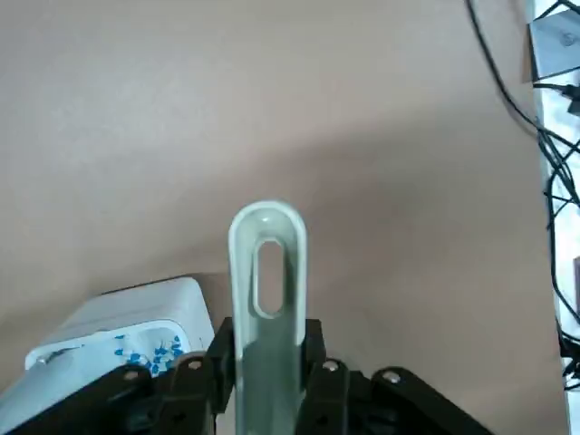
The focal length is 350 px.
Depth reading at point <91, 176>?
39.4 centimetres
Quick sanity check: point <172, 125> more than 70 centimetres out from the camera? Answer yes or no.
no
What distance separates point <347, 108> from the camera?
40.3 centimetres
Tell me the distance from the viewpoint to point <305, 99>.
39.6 centimetres
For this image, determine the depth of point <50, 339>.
32.8 centimetres
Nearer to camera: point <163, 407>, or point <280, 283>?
point <163, 407>
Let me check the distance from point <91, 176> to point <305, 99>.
25.7 centimetres
